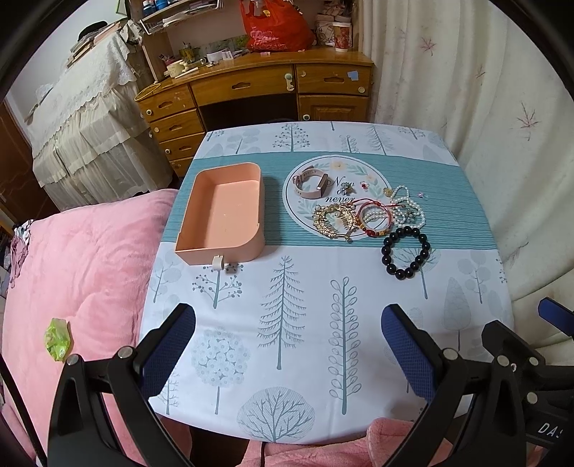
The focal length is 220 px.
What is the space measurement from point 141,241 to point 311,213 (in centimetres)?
50.8

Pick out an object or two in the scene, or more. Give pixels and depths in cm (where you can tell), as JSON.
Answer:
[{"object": "empty pink tray", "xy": [187, 230], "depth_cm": 33.6}, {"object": "wooden desk", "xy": [258, 89], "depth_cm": 82.6}, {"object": "pearl strand", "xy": [409, 208]}, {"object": "red cord bracelet", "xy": [375, 219]}, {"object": "pink watch", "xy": [309, 182], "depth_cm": 40.2}, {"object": "small clip", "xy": [217, 263], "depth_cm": 30.5}]

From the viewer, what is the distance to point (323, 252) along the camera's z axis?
330 millimetres

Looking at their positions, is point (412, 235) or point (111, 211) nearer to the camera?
point (412, 235)

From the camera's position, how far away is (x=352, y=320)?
276 mm

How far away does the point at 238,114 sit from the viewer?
3.649 ft

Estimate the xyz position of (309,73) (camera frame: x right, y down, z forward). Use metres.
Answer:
(0.100, -0.733, 0.741)

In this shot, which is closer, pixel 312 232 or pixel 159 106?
pixel 312 232

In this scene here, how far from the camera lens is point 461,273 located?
0.926 ft

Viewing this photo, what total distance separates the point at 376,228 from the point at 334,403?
270mm

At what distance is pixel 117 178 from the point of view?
1.135 metres

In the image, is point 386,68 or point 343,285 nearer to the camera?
point 343,285

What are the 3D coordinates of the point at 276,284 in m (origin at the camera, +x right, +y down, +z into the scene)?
(-0.014, 0.058, 0.314)

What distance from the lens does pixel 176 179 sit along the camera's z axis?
1.376m

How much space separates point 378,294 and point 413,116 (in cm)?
64.1

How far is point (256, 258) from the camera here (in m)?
0.337

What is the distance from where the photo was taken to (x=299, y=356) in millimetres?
261

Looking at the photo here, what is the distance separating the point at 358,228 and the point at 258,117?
3.639 ft
